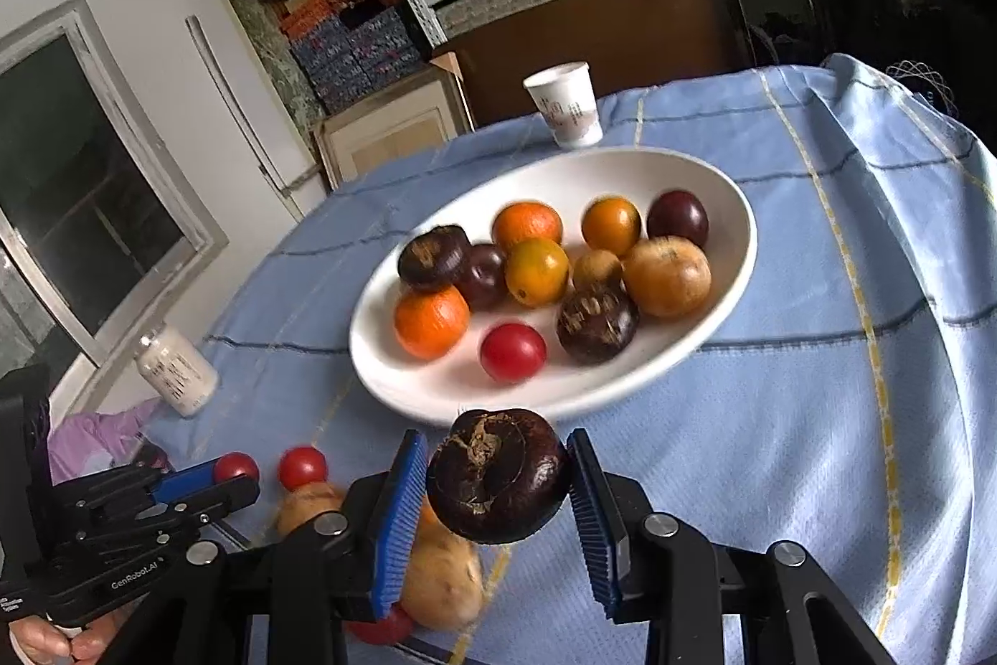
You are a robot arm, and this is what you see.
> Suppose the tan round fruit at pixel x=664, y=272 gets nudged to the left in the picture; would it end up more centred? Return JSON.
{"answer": "yes"}
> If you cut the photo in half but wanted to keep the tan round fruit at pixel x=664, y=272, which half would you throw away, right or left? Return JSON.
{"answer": "left"}
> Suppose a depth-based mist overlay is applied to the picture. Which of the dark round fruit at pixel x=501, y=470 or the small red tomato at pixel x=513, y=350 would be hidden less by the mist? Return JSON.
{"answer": "the dark round fruit"}
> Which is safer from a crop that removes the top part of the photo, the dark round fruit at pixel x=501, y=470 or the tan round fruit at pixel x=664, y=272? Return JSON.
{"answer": "the dark round fruit"}
